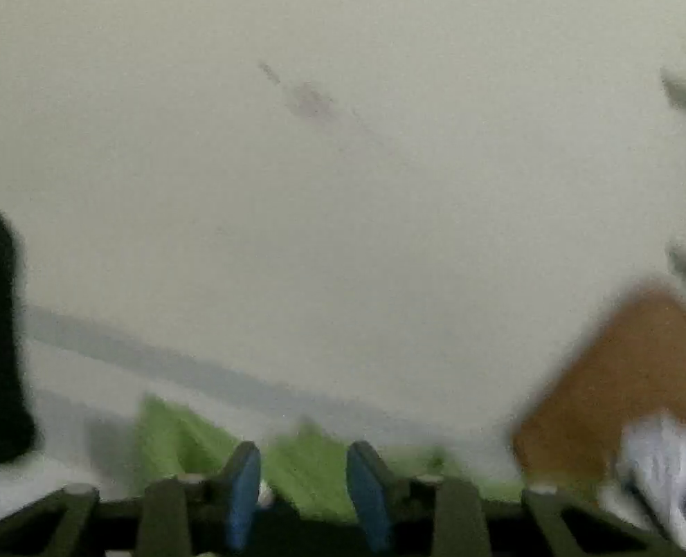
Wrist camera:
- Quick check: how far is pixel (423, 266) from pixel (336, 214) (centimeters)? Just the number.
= 8.9
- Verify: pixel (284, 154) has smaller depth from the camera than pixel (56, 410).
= No
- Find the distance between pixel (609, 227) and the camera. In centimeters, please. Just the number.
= 46.5
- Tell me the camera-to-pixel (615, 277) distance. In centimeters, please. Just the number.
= 48.4
